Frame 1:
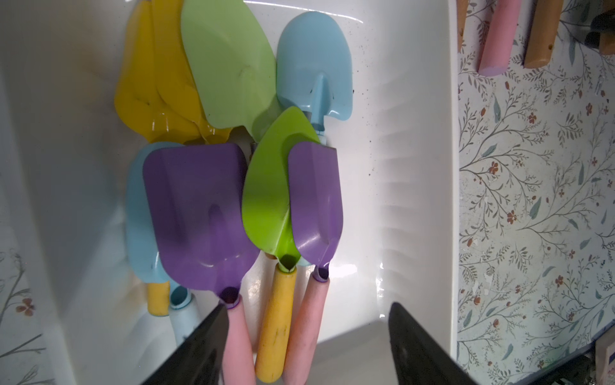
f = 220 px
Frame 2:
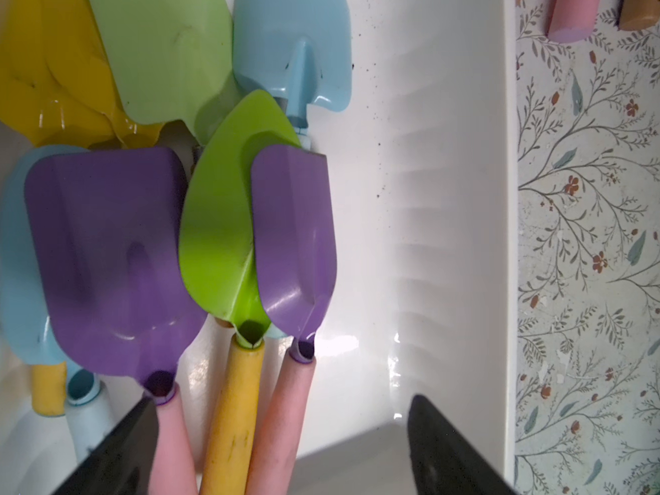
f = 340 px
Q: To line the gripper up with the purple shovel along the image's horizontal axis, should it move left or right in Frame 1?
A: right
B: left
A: B
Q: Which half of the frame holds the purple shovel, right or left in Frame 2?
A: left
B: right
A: A
